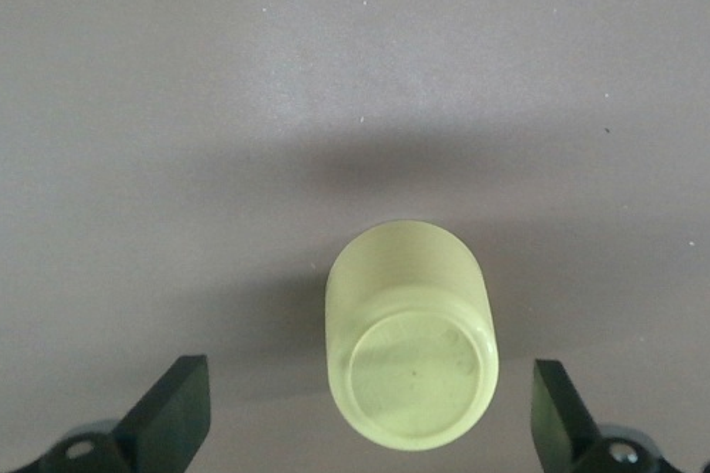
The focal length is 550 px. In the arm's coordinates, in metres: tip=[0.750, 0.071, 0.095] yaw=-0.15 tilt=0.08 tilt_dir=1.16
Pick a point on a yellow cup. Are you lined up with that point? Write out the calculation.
Yellow cup: pixel (411, 327)
Spot straight below the gripper: (377, 355)
Offset right in the picture: about 0.011 m
Offset up in the picture: about 0.010 m
Picture right, in the arm's axes = (cos(yaw), sin(yaw)) = (cos(-0.15), sin(-0.15)) = (0.989, -0.149)
Picture up, in the arm's axes = (-sin(yaw), cos(yaw)) = (0.149, 0.989)
Move = offset right * picture right + offset up * picture up = 0.011 * (0.989, -0.149) + 0.010 * (0.149, 0.989) = (0.012, 0.008) m
New position = tip + move = (0.750, 0.071) + (0.012, 0.008) = (0.762, 0.079) m
Distance to move = sqrt(0.012^2 + 0.008^2) = 0.014 m
Lined up (within 0.02 m)? 0.014 < 0.02, so yes
